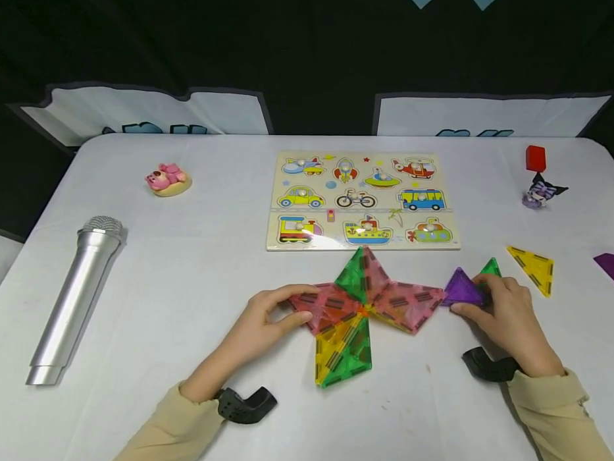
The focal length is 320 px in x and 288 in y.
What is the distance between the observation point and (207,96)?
55.9cm

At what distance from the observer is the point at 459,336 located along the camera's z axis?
0.40 m

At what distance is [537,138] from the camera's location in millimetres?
587

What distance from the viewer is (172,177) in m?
0.54

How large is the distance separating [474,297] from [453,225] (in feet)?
0.44

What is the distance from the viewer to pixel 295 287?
0.39 m

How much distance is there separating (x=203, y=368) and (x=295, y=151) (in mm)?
415

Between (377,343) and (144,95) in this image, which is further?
(144,95)

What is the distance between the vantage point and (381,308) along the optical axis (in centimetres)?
38.0

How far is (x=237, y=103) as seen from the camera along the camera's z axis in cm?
56.7

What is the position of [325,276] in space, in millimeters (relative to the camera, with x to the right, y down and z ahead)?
(27, 72, 452)

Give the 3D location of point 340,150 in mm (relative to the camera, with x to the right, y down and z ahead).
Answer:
(63, -166, 594)

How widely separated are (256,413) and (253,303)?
12.6cm

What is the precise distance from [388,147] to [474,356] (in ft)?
1.38

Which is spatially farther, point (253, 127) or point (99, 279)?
point (253, 127)

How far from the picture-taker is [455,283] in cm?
42.3

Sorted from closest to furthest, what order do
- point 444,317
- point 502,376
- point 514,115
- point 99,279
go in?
point 502,376, point 444,317, point 99,279, point 514,115

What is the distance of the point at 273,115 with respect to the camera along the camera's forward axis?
1.932 feet

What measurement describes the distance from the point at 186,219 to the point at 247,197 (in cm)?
9.8

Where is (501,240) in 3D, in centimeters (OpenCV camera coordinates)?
(30.4, 1.7, 46.5)

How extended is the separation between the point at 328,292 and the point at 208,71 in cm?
42.6

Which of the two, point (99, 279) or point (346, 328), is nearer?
point (346, 328)

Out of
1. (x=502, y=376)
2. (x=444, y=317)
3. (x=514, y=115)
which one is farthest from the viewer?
(x=514, y=115)
